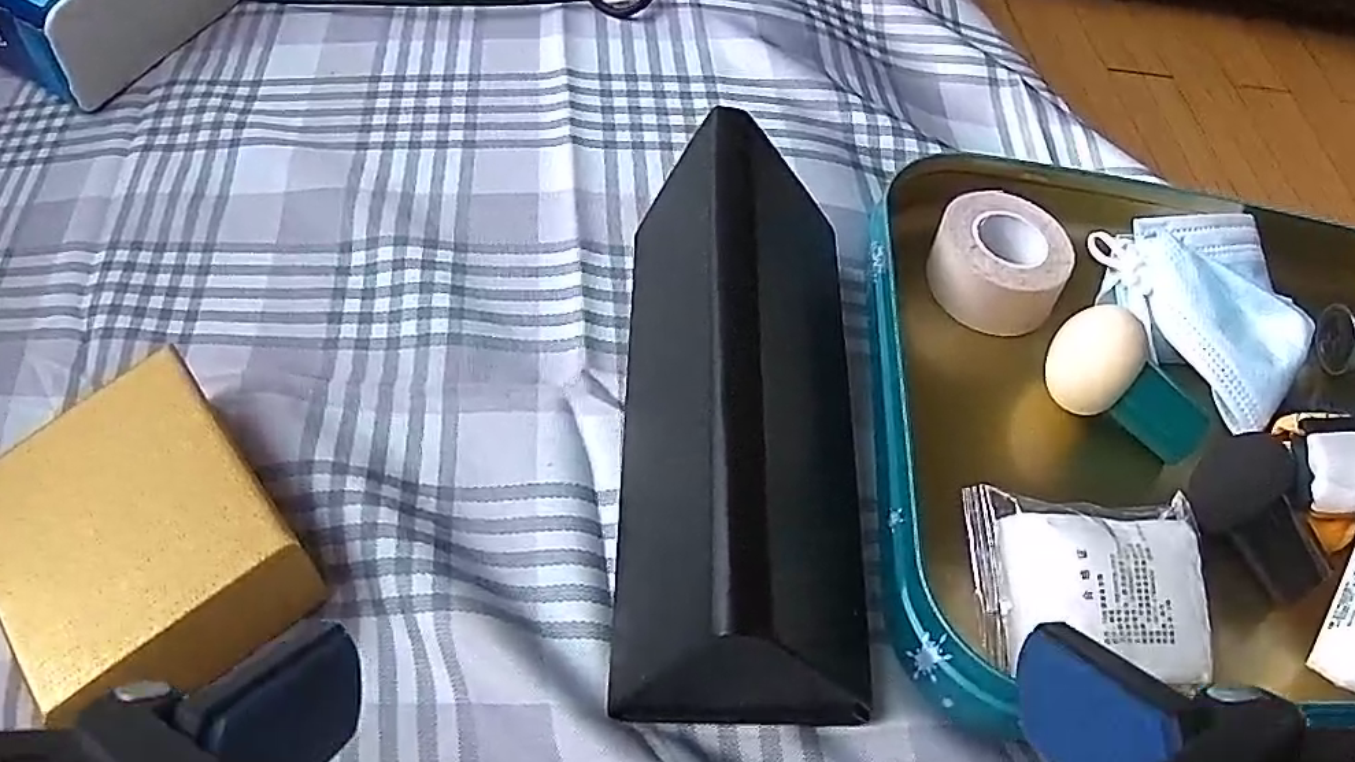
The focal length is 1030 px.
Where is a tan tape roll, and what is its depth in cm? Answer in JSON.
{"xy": [1002, 262], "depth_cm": 32.4}
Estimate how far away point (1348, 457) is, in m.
0.272
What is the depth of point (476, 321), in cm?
31.5
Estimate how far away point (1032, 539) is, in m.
0.260
